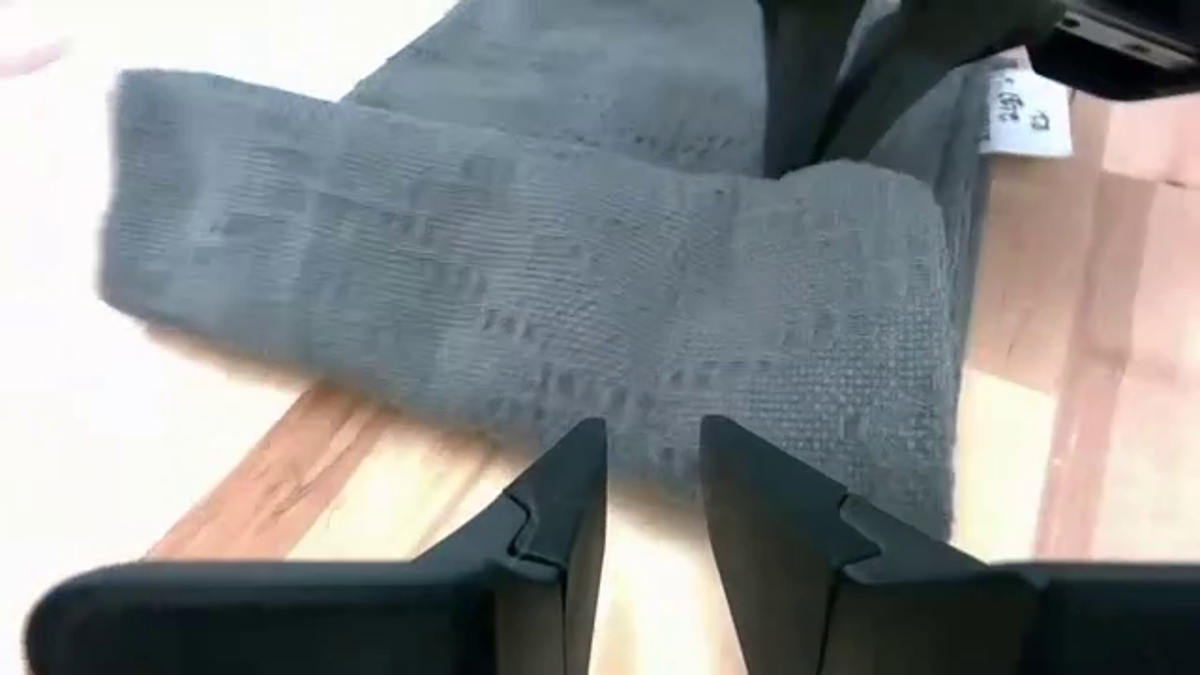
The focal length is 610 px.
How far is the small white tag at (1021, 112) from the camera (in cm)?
22.9
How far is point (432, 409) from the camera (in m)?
0.161
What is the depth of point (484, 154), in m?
0.177
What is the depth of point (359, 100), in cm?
25.9
